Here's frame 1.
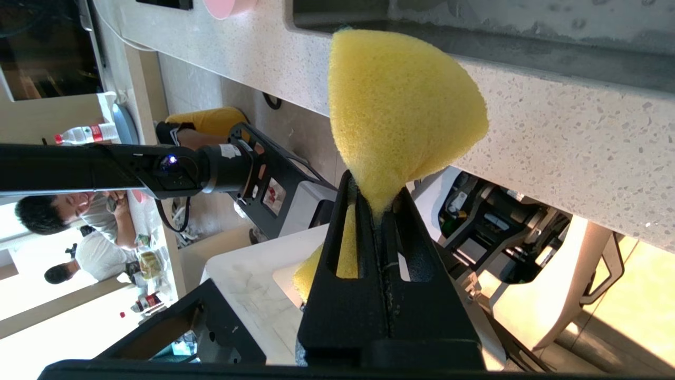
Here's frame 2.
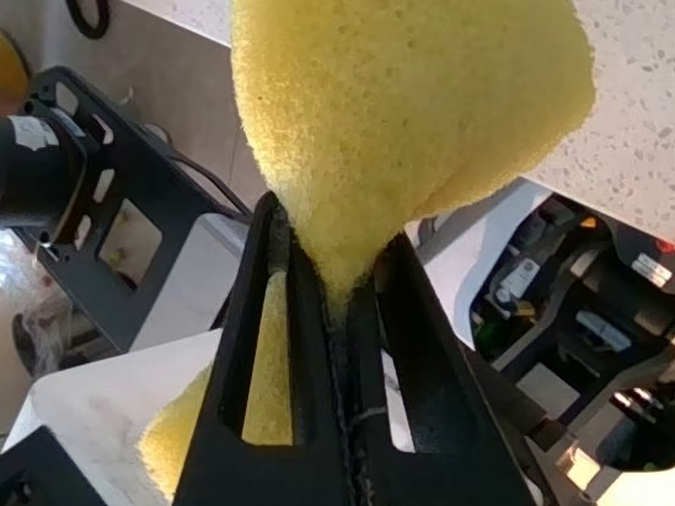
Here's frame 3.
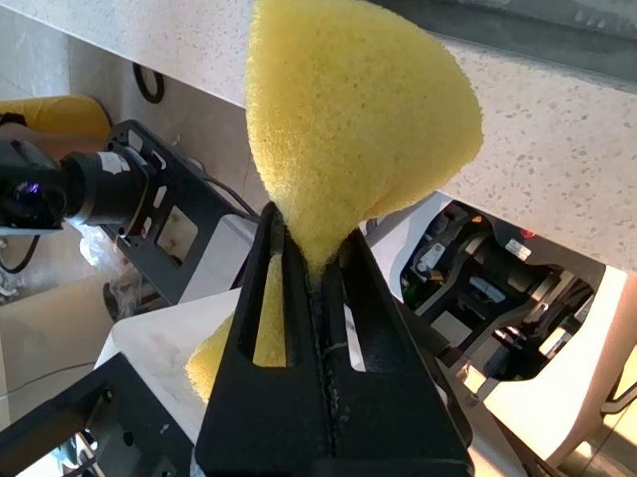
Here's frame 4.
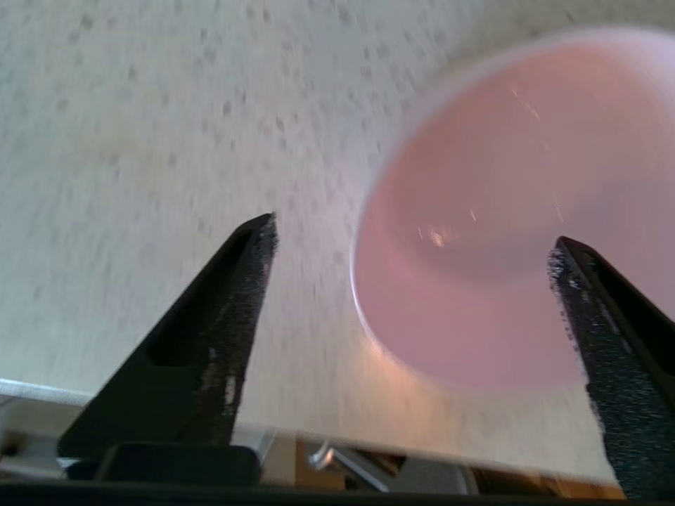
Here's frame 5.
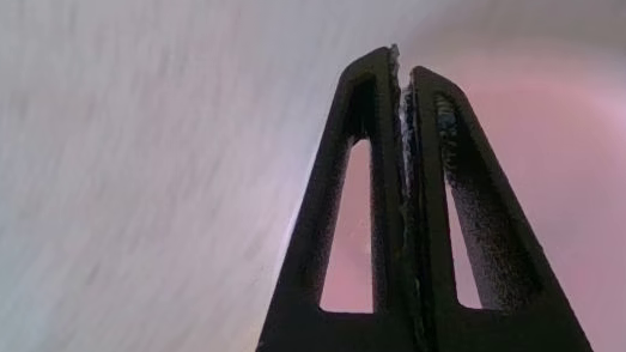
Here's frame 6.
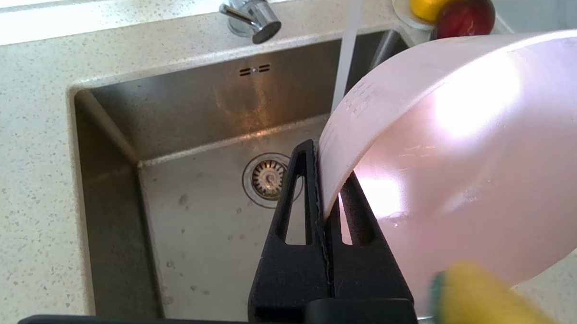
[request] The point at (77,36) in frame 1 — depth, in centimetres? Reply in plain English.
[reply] The camera is 116.3 centimetres from the point at (77,36) in frame 1.
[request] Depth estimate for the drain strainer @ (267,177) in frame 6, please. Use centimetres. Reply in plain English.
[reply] About 57.9 centimetres.
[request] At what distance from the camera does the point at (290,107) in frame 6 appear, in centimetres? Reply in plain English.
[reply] It's roughly 57.4 centimetres from the lens.
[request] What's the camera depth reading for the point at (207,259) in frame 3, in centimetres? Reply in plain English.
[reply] The depth is 56.9 centimetres.
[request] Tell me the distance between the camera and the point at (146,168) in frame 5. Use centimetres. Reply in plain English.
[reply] It's 24.5 centimetres away.
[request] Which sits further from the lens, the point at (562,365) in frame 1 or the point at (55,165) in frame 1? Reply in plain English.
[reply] The more distant is the point at (562,365) in frame 1.
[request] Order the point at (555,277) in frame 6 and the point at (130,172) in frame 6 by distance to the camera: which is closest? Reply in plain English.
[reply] The point at (555,277) in frame 6 is closest.
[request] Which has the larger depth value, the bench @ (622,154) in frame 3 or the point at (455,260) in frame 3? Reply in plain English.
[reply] The point at (455,260) in frame 3 is the farther one.
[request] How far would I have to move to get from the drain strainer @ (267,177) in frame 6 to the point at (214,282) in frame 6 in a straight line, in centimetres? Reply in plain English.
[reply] 20.2 centimetres or so.
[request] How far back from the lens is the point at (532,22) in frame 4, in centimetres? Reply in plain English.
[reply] Somewhere near 14.8 centimetres.
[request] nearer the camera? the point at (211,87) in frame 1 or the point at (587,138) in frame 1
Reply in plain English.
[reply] The point at (587,138) in frame 1 is nearer.
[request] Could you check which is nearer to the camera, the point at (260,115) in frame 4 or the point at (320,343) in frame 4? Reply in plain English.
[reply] That would be the point at (260,115) in frame 4.
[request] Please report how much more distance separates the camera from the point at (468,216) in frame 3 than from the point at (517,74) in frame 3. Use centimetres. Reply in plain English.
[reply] The point at (468,216) in frame 3 is farther by 76.4 centimetres.
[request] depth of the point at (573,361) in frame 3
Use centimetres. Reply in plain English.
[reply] That's 101.9 centimetres.
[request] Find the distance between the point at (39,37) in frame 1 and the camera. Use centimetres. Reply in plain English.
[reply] About 110.0 centimetres from the camera.
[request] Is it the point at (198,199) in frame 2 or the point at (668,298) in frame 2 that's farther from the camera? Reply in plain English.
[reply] That would be the point at (668,298) in frame 2.
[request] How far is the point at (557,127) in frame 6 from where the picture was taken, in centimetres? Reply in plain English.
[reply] Somewhere near 13.6 centimetres.
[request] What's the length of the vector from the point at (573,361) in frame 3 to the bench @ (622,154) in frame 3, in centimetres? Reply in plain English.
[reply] I get 81.0 centimetres.
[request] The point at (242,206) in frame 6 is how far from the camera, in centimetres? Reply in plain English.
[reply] Maybe 56.6 centimetres.
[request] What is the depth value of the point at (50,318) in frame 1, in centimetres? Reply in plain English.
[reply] 325.7 centimetres from the camera.
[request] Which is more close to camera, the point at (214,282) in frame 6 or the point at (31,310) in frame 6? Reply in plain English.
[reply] The point at (31,310) in frame 6 is nearer the lens.
